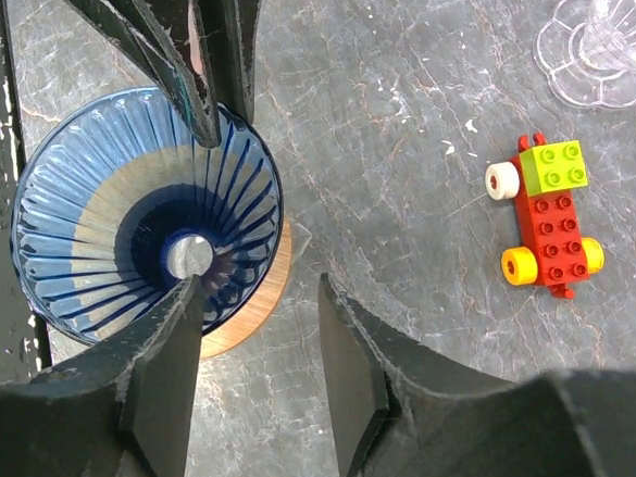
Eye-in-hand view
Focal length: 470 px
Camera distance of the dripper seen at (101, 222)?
0.180 m

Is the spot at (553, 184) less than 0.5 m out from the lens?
Yes

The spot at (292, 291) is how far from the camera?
0.356 m

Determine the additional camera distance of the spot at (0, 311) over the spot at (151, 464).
0.262 m

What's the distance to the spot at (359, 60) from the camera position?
0.376 m

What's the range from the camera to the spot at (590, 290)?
0.378 m

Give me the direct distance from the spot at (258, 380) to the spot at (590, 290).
0.260 m

